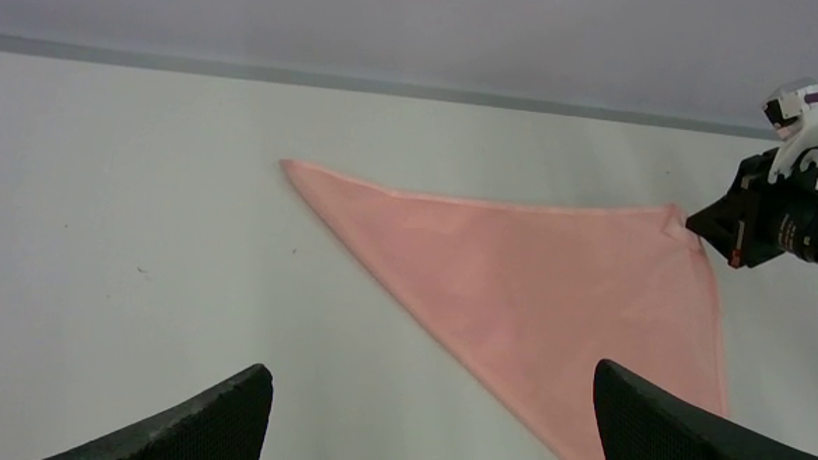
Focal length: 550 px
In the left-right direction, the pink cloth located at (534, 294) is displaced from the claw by 10.8 cm right.
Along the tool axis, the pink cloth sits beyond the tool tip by 28.6 cm.
